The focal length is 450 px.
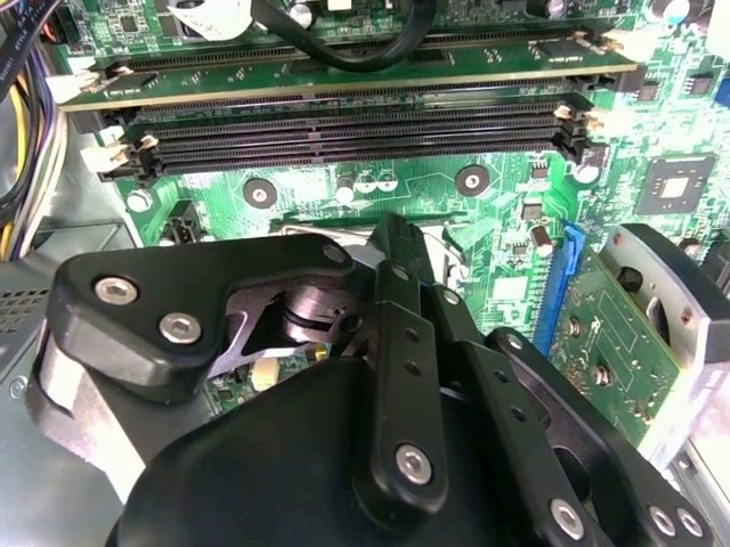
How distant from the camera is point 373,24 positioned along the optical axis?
5.04 inches

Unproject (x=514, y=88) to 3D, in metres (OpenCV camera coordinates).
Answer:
(0.047, -0.056, 0.138)

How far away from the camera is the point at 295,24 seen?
0.348 ft

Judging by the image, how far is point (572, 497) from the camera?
0.069 m

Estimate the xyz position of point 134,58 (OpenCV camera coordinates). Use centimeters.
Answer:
(-6.8, -6.3, 13.3)

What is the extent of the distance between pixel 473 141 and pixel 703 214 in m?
0.096

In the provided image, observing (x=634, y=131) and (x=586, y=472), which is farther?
(x=634, y=131)

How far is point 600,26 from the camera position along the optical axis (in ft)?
0.415

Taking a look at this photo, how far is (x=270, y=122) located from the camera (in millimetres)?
140

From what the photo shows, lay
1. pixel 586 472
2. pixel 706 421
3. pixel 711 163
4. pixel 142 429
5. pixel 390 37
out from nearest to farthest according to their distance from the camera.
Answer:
pixel 142 429 → pixel 586 472 → pixel 390 37 → pixel 711 163 → pixel 706 421

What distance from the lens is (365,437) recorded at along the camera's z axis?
67 mm

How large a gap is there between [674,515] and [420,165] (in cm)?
11.6

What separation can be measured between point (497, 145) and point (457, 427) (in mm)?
96

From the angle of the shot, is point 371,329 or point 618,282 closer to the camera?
point 371,329

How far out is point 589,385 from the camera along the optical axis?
0.528ft

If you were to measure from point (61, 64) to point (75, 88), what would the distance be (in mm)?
22

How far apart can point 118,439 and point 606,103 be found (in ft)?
0.517

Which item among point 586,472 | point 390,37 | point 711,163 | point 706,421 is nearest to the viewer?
point 586,472

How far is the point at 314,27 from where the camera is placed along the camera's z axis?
0.129 meters

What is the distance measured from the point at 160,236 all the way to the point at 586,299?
0.155m

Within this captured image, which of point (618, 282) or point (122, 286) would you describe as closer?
point (122, 286)

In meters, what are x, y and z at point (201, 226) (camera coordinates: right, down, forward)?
(-0.062, -0.017, 0.171)

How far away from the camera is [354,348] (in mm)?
100
